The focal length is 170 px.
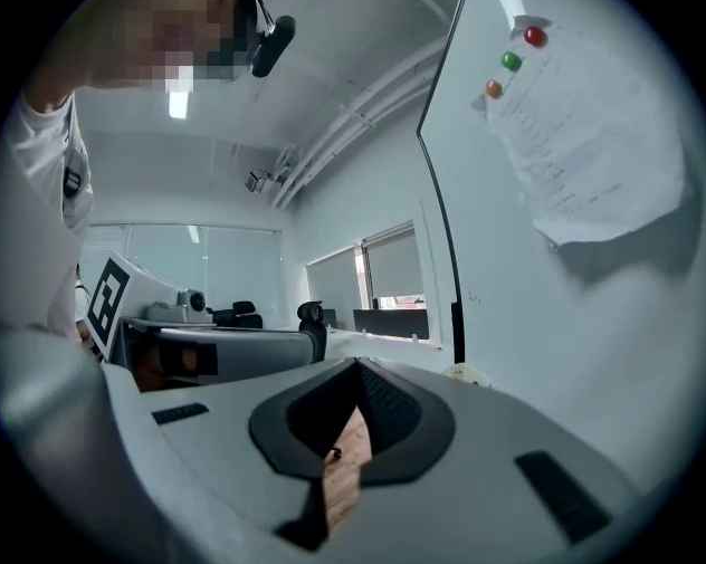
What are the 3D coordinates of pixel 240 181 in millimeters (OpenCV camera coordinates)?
(-1781, -1587, 2145)

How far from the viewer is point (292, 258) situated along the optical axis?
8.758ft

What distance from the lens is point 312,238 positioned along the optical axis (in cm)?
242.0

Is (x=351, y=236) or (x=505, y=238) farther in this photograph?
(x=351, y=236)

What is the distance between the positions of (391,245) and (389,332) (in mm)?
823

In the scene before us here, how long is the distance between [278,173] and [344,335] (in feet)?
7.629

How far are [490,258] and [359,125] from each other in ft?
5.748

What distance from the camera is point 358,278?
1.945 m

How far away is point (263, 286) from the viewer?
2332 mm

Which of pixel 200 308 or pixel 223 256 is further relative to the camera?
pixel 223 256

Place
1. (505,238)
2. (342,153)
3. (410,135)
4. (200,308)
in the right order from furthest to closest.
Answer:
(342,153) → (410,135) → (505,238) → (200,308)

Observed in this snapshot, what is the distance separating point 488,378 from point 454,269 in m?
0.279

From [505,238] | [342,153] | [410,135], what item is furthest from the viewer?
[342,153]

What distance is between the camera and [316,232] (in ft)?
7.652

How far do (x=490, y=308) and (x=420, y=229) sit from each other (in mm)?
1064

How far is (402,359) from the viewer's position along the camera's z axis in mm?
976

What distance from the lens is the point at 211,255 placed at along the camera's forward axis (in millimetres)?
1903

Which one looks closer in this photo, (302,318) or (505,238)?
(505,238)

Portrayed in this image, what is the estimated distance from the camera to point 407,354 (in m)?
1.034

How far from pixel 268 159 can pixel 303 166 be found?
1.309 meters

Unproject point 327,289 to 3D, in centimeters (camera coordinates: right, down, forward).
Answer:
(-35.5, 11.1, 236.2)

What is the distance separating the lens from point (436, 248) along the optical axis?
1136mm

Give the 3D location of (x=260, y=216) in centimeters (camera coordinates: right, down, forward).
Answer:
(-145.7, -103.9, 237.3)
